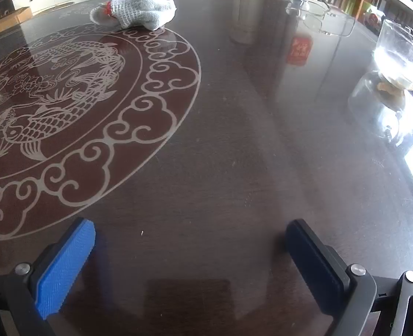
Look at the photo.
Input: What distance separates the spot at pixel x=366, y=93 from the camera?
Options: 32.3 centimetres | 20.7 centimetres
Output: 20.7 centimetres
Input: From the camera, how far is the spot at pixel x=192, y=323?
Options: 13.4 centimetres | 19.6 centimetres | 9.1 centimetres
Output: 9.1 centimetres
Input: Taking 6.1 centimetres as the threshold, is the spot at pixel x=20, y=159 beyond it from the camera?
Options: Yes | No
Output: Yes
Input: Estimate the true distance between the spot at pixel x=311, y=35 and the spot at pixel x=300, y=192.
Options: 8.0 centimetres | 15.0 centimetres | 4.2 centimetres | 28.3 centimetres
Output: 28.3 centimetres
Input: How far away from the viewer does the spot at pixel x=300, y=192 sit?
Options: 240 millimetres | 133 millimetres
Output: 133 millimetres
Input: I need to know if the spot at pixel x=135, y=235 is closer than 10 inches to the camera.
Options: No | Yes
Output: Yes
